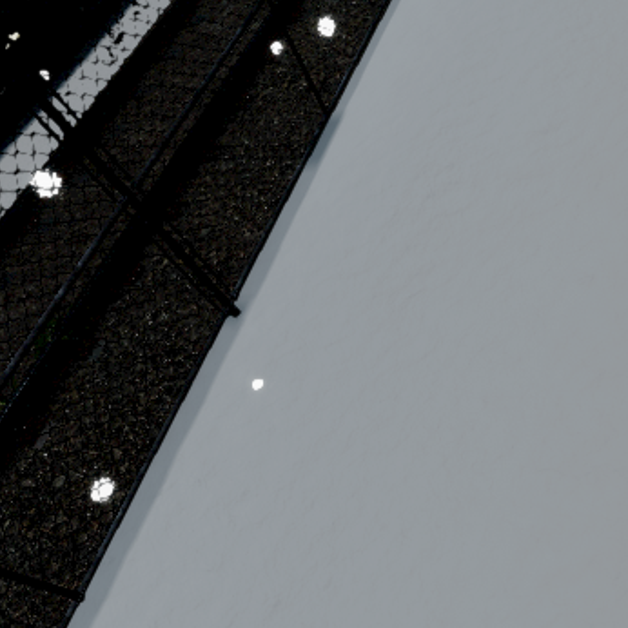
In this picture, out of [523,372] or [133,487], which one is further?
[133,487]

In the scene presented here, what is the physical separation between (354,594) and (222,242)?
2.95 meters

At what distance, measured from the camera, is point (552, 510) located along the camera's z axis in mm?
2668

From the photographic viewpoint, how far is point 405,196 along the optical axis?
445cm

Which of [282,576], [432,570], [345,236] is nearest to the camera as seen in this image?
[432,570]

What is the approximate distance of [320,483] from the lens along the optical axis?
341 centimetres

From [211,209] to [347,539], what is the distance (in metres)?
3.09

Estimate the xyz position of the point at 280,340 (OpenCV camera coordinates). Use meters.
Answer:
(-0.22, 0.20, 4.06)

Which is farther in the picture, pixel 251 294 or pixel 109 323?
pixel 109 323

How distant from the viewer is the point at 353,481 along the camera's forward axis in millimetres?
3344

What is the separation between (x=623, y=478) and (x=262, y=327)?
2.52 metres

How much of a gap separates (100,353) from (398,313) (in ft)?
7.32

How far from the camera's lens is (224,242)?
4832 millimetres

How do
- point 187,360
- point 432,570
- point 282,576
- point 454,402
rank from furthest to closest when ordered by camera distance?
1. point 187,360
2. point 454,402
3. point 282,576
4. point 432,570

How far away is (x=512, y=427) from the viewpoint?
305 cm

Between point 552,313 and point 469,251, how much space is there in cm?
89

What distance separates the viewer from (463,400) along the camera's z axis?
333 cm

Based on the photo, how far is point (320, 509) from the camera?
10.9 feet

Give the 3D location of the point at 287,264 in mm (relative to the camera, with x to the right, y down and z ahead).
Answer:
(-176, -347, 4462)

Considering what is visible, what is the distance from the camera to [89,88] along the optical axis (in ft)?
28.8

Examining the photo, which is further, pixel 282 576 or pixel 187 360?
pixel 187 360

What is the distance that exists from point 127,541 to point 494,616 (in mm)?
2150

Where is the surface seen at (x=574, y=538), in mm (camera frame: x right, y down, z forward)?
(1242, 1068, 2540)
